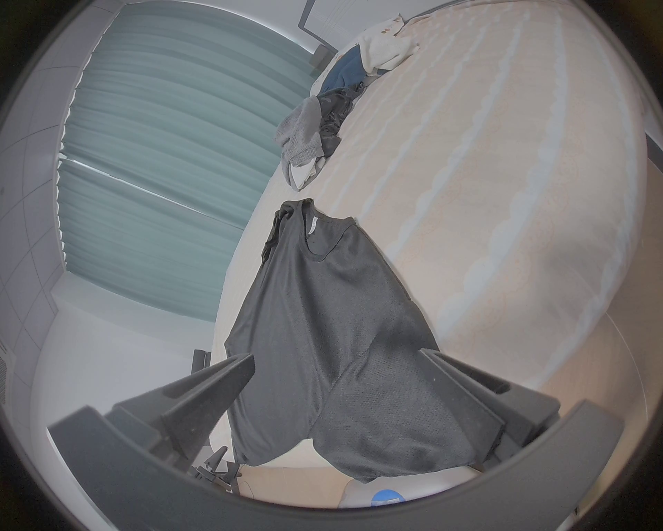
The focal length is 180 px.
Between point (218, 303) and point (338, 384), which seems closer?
point (338, 384)

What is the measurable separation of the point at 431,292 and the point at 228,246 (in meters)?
2.00

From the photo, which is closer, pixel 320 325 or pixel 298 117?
pixel 320 325

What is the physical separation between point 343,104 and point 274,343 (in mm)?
575

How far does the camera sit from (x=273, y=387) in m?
0.26

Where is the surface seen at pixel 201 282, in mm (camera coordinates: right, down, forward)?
(-1585, 199, 1889)

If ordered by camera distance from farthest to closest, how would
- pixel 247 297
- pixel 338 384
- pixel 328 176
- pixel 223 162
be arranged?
pixel 223 162 > pixel 247 297 > pixel 328 176 > pixel 338 384

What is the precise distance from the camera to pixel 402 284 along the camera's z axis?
5.64 inches

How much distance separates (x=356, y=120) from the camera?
1.091 ft

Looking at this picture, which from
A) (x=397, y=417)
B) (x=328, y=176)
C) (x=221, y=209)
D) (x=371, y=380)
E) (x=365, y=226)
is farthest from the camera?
(x=221, y=209)

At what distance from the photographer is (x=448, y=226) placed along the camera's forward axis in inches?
4.85

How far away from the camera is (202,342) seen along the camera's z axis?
2.02 metres

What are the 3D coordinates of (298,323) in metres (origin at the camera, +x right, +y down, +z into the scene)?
(-0.047, 0.082, 0.249)

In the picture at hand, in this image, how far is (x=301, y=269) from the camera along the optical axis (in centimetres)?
29.1

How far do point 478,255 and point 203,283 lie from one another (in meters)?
2.48

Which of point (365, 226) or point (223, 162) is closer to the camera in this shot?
point (365, 226)

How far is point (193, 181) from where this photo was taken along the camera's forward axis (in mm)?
1233

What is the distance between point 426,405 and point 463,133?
233 mm

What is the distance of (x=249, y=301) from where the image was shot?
485mm

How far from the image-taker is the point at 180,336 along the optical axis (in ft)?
6.08

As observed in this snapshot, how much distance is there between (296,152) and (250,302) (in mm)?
400

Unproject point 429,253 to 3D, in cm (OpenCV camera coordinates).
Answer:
(7.7, -1.0, 13.1)

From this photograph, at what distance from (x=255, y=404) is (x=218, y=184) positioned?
5.469 ft
